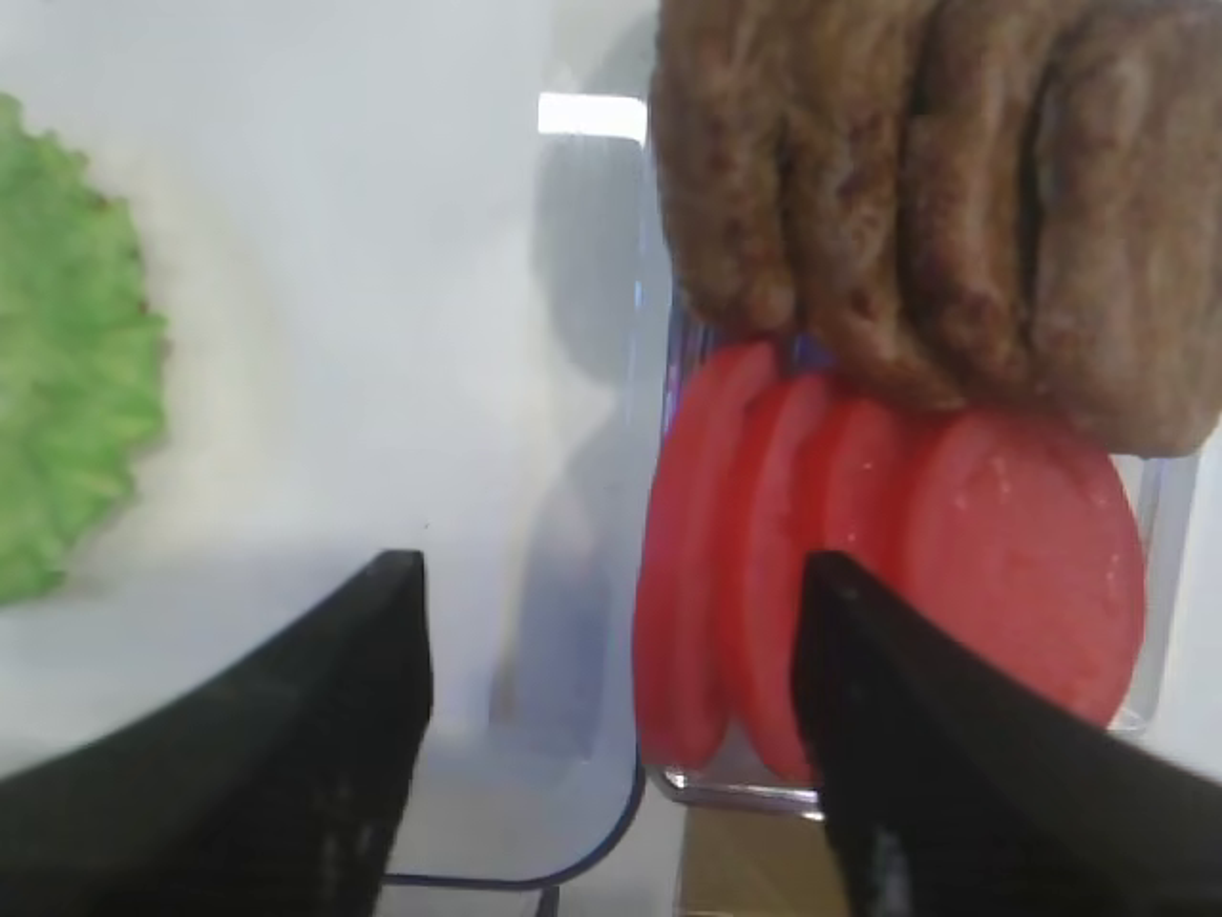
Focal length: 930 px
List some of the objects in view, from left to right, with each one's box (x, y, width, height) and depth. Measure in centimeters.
green lettuce leaf: [0, 96, 166, 506]; 20.3 cm
clear plastic tray: [0, 0, 670, 888]; 22.1 cm
red tomato slice: [634, 344, 145, 424]; 15.9 cm
brown burger patty: [649, 0, 147, 332]; 14.2 cm
clear plastic tray: [651, 302, 548, 518]; 22.5 cm
red tomato slice: [718, 374, 116, 413]; 16.3 cm
brown burger patty: [787, 0, 175, 409]; 15.5 cm
red tomato slice: [798, 395, 134, 180]; 18.0 cm
red tomato slice: [895, 411, 251, 315]; 19.8 cm
brown burger patty: [901, 0, 189, 399]; 15.6 cm
brown burger patty: [1031, 0, 191, 455]; 16.0 cm

